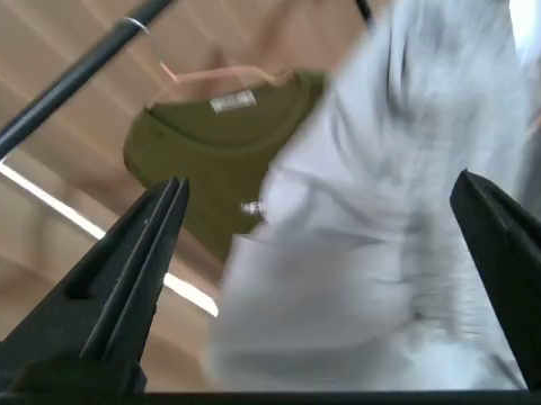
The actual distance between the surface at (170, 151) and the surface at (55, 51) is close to 0.20 m.
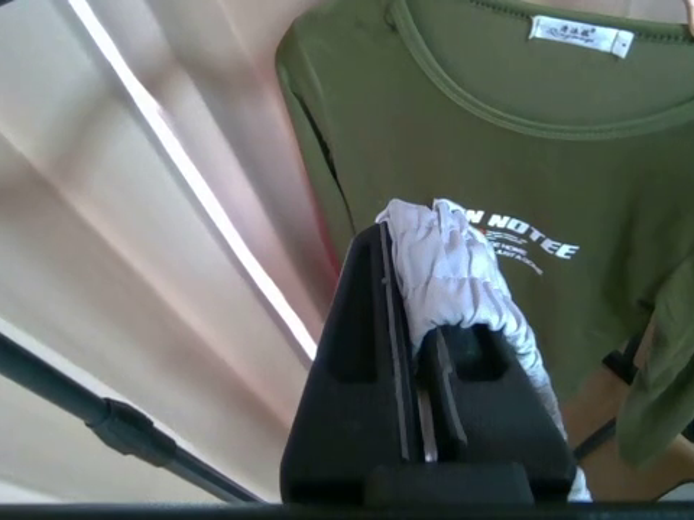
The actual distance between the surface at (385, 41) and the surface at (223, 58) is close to 0.14 m.
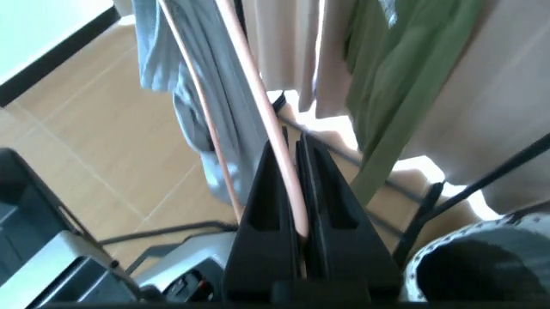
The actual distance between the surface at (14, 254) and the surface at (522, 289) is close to 1.14 m.
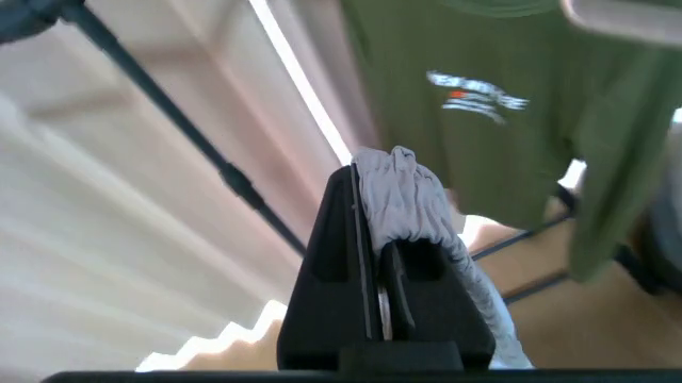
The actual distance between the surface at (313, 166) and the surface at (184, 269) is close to 0.44 m.
